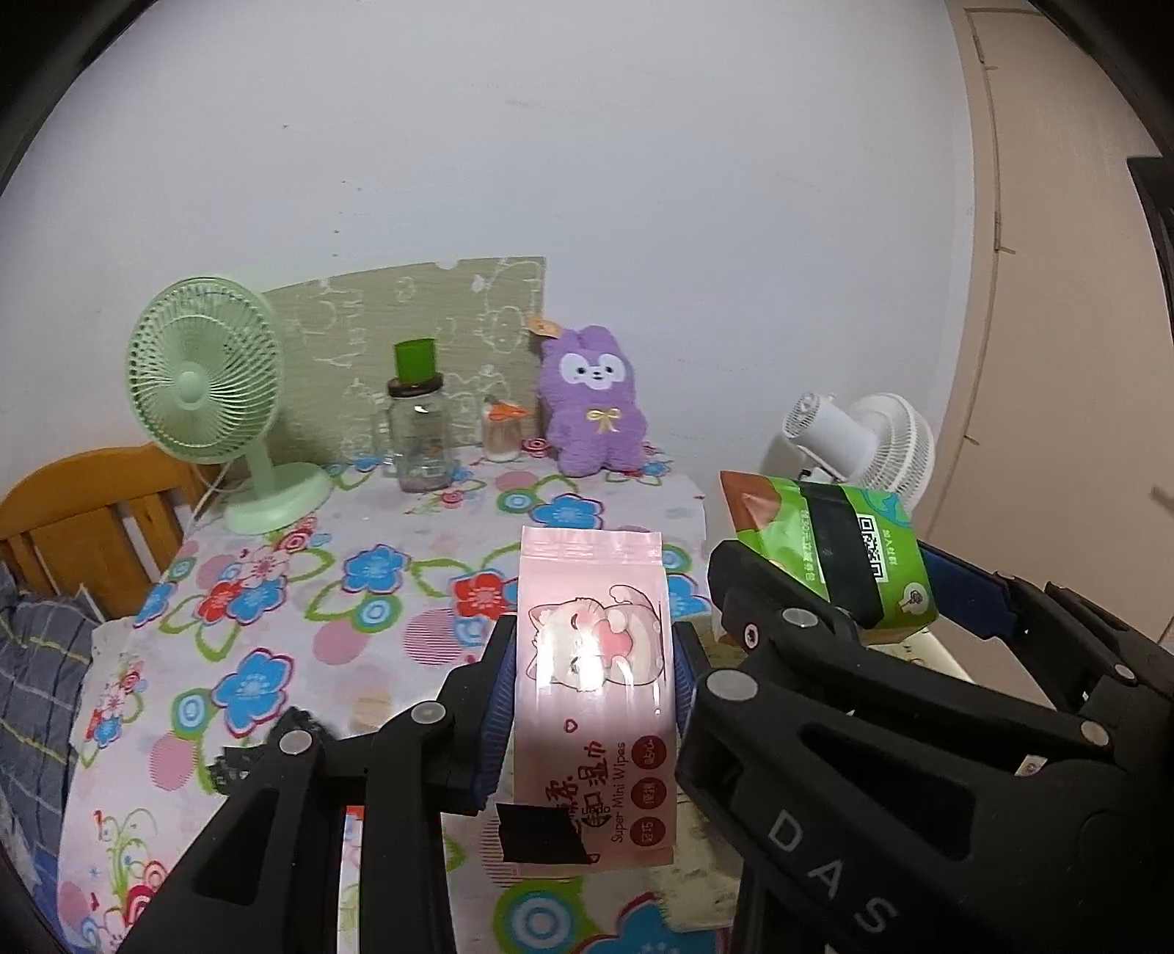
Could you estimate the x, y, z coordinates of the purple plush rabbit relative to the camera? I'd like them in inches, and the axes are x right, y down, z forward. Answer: (0.3, -4.3, 22.6)
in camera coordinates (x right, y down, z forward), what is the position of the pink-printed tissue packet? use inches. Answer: (0.0, 1.7, 4.0)
